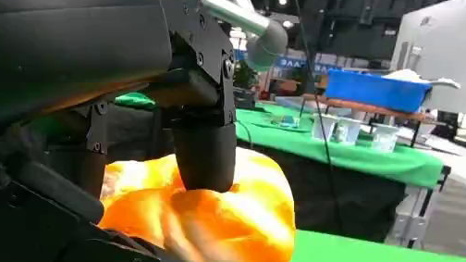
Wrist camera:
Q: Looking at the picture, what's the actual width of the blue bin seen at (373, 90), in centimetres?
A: 7.5 centimetres
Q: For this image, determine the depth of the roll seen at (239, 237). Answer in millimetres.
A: 139 millimetres
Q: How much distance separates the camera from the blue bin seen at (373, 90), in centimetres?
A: 88.7 centimetres
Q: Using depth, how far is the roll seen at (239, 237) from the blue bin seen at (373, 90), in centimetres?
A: 90.4 centimetres
